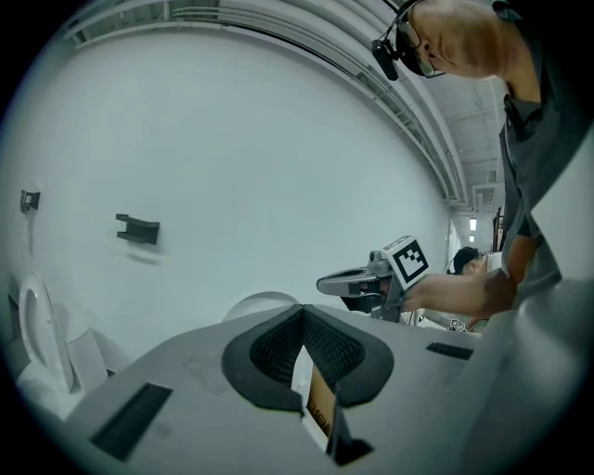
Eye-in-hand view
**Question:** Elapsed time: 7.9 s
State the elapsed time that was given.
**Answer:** The elapsed time is 7.9 s.

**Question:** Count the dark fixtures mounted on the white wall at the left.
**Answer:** There are two dark fixtures on the wall.

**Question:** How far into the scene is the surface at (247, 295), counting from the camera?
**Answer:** 37.5 centimetres

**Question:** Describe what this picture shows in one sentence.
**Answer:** A fisheye view past dark gripper jaws shows a person in glasses and a dark shirt with a gripper-like device bearing a black-and-white marker, in a white-walled room with white toilets and another person in the background.

